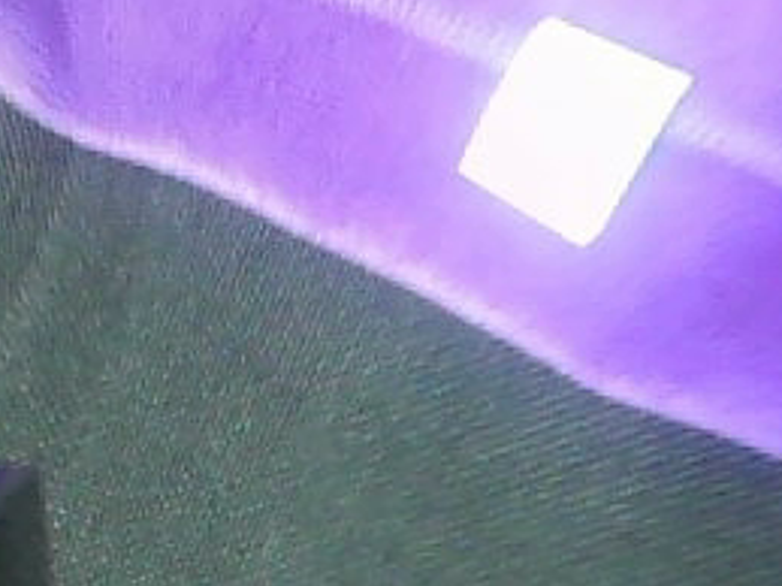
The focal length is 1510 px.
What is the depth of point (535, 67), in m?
0.251
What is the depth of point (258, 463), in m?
0.281
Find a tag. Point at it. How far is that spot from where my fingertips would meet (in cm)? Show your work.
Where the fingertips would meet: pixel (443, 570), depth ≈ 12.0 cm
Tag: pixel (578, 110), depth ≈ 24.9 cm
Forward = object depth - fingertip depth = 24.9 - 12.0 = 12.9 cm
Right of the fingertips ≈ 2.2 cm
Down from the fingertips ≈ -4.2 cm
Total distance = √(forward² + right² + down²) = √(12.9² + 2.2² + (-4.2)²) = 13.7 cm
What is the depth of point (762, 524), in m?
0.257
